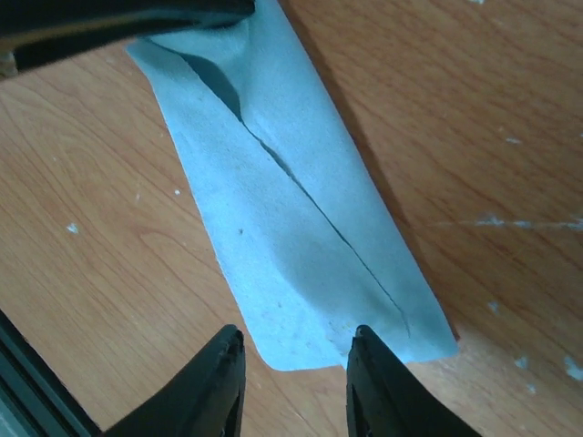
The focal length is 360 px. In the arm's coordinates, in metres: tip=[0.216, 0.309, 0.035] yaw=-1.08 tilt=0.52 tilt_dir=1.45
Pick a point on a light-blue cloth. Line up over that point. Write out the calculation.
Light-blue cloth: at (316, 261)
Going straight down, the gripper lands at: (328, 302)
Gap right in the image ≈ -0.004 m
Gap up in the image ≈ 0.014 m
Image right, in the arm's axes = (cos(yaw), sin(yaw)) = (cos(-1.08), sin(-1.08)) = (0.471, -0.882)
Image up, in the arm's axes = (-sin(yaw), cos(yaw)) = (0.882, 0.471)
Move = gap right × image right + gap up × image up = -0.004 × (0.471, -0.882) + 0.014 × (0.882, 0.471) = (0.010, 0.010) m
New position = tip + move = (0.216, 0.309) + (0.010, 0.010) = (0.226, 0.319) m
Distance to move = √(0.010² + 0.010²) = 0.014 m
Lined up before the move (within 0.02 m)? 0.014 < 0.02, so yes
